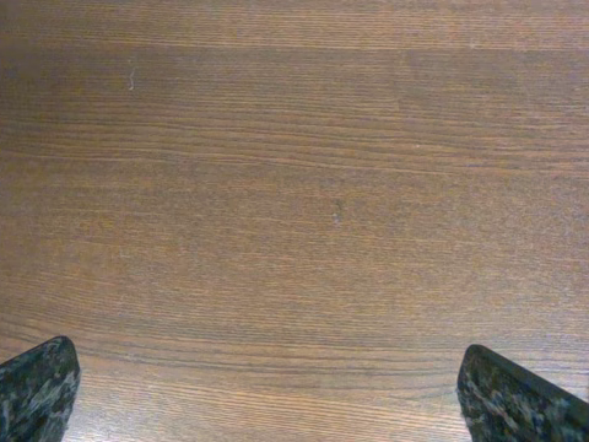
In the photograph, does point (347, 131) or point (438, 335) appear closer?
point (438, 335)

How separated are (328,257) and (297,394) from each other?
0.105 metres

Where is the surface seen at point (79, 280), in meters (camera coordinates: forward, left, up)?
(0.321, 0.179, -0.049)

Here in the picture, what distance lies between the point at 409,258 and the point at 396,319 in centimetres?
4.7

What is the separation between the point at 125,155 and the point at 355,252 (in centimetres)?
21.0

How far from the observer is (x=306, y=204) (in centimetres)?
31.9

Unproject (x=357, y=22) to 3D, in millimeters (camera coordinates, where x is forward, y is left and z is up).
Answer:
(342, -54, 169)

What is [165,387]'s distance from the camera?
303mm

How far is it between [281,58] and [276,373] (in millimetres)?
258

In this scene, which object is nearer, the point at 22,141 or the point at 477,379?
the point at 477,379

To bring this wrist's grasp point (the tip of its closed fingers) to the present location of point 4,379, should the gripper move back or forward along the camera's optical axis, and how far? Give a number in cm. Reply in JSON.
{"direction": "back", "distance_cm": 2.8}

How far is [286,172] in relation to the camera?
0.325 meters

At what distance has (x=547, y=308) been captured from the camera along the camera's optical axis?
295mm

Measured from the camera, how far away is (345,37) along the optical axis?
34.1 cm

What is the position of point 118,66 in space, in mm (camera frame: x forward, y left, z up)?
(351, 159, 139)

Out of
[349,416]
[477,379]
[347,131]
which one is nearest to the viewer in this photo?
[477,379]

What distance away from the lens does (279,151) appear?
32.8 cm

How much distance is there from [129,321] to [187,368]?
61mm

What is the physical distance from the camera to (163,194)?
329 millimetres

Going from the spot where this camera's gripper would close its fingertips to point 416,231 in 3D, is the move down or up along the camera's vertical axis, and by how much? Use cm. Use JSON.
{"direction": "up", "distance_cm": 2.6}

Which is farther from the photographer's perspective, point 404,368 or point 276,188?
point 276,188

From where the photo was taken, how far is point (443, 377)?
0.959ft

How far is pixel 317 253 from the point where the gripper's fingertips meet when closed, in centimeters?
21.9

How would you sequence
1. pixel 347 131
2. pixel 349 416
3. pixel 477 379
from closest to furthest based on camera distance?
pixel 477 379 → pixel 349 416 → pixel 347 131

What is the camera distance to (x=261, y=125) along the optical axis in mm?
333

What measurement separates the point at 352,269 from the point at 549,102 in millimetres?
203

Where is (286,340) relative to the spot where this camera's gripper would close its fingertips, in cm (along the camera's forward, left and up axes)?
(20.8, 0.1, -5.7)
